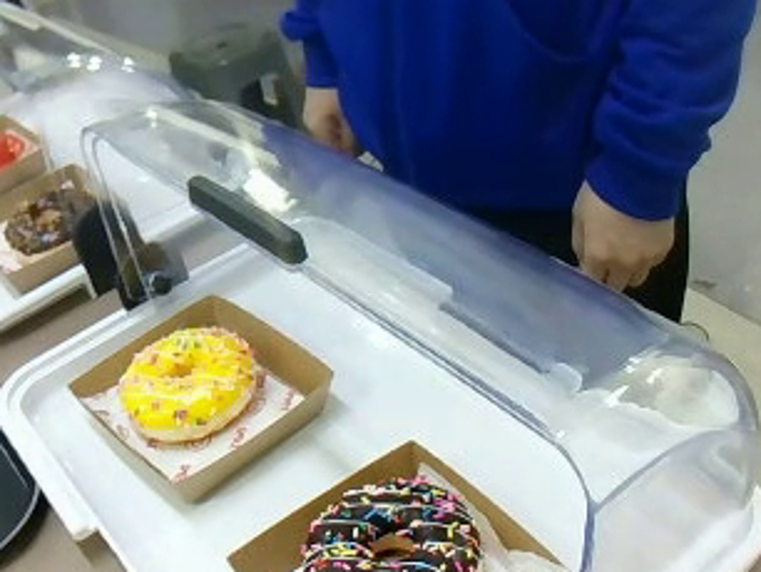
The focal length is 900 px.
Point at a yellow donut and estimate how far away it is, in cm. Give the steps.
Location: (187, 386)
Endpoints: (130, 414), (252, 353)
Size in the image = √((252 − 130)² + (414 − 353)²) = 136 px
Physical size ≈ 9.0 cm
Depth = focal length × physical size / size in the image = 900 × 9.0 / 136 = 59.6 cm
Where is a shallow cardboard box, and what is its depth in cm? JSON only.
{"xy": [282, 356], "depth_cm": 59.8}
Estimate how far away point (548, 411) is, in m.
0.315
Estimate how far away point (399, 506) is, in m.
0.464
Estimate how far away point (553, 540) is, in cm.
46.8
